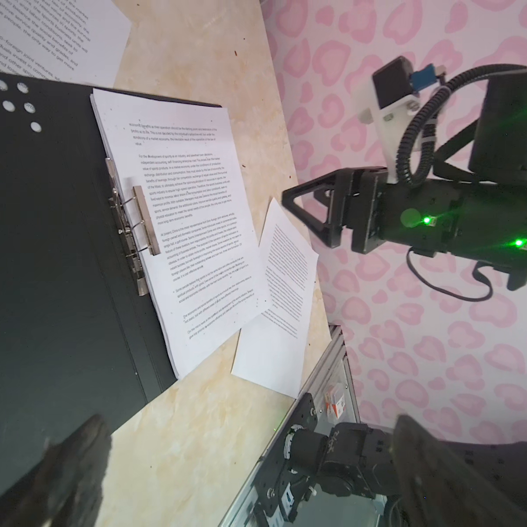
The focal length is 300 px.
- Which direction, right or left, is a sideways-moving arm going if it passes over the black folder before the metal spine clip?
- right
- If objects in the photo were listed from top to bottom, which of the black folder or the metal spine clip would come later?
- the black folder
- Sweeping your eyes across this photo in one direction, from which side, right or left, should you start so that the black folder is seen before the metal spine clip?
- left
